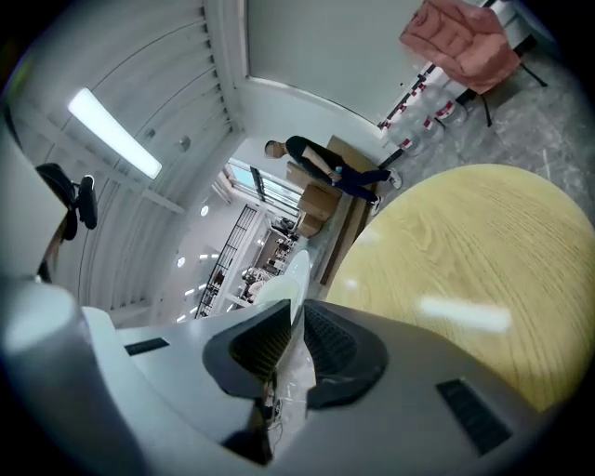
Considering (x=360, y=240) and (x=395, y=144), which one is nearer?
(x=360, y=240)

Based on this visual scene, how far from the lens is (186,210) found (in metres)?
1.962

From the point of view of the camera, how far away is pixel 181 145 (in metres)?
1.146

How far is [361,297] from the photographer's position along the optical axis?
293mm

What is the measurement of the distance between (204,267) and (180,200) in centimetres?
286.4

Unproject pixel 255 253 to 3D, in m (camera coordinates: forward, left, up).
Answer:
(4.478, 1.420, -0.640)

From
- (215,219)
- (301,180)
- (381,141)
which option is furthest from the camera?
(215,219)

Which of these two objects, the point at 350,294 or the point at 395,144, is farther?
the point at 395,144

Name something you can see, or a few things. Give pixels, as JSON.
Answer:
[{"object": "table", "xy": [465, 250]}]

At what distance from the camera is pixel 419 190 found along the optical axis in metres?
0.254

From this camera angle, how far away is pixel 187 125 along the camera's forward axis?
1.311 m

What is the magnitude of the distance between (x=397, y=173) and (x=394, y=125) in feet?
1.774

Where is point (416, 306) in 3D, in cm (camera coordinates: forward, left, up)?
(16.1, -17.7, -10.9)

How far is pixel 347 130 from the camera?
5.234ft

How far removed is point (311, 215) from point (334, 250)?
45.19 inches

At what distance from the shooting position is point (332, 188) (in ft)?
8.479

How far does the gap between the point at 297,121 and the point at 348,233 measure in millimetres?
1845

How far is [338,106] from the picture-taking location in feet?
4.696
